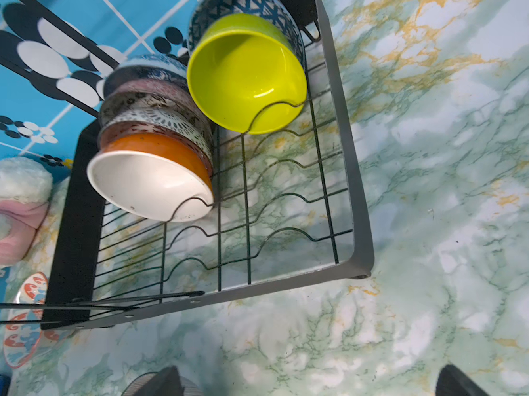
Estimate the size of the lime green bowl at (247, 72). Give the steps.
Real size ≈ 11.0 cm
Edge pixels: (208, 116), (285, 38)
Size in pixels = √((285 − 208)² + (116 − 38)²) = 110 px
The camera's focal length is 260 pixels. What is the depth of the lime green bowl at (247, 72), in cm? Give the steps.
Depth = focal length × real size ÷ size in pixels = 260 × 11.0 ÷ 110 = 26.0 cm
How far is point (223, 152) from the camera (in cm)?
34.7
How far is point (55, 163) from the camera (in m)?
0.59
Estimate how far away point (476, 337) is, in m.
0.19
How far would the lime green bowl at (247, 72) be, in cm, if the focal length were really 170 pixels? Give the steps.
Depth = focal length × real size ÷ size in pixels = 170 × 11.0 ÷ 110 = 17.0 cm
